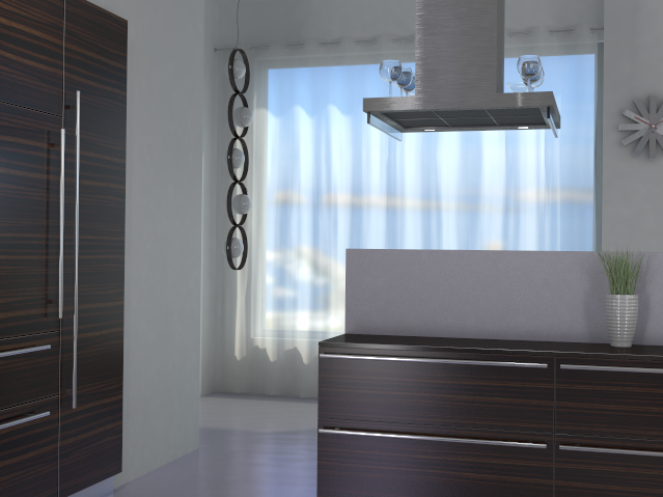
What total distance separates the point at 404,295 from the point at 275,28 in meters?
4.16

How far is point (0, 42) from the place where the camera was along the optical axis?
3.87 m

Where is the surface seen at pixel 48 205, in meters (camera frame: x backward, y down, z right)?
(-4.21, -0.19, -1.29)

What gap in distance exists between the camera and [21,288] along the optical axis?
4.02 metres

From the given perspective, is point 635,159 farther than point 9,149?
Yes

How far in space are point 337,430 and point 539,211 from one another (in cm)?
369

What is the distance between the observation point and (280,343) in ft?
26.4

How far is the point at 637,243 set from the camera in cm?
715

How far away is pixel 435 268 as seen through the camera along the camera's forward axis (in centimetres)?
470

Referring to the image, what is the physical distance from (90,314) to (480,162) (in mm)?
4033

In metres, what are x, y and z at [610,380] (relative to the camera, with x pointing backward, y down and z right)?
(-4.00, 0.57, 1.22)

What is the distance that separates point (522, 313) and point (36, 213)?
236 cm

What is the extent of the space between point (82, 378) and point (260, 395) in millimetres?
3721

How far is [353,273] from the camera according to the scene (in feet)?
15.8

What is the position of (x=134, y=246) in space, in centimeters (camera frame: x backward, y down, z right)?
(-511, -1, -109)

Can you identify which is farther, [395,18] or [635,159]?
[395,18]

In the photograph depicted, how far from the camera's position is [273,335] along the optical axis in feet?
26.4

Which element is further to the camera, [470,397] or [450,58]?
[450,58]

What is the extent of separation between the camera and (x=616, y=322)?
168 inches

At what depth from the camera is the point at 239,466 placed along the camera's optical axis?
5470 millimetres

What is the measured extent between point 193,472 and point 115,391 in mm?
806

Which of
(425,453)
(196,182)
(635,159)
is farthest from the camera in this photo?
(635,159)

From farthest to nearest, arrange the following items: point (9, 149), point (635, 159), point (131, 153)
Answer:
point (635, 159) > point (131, 153) > point (9, 149)
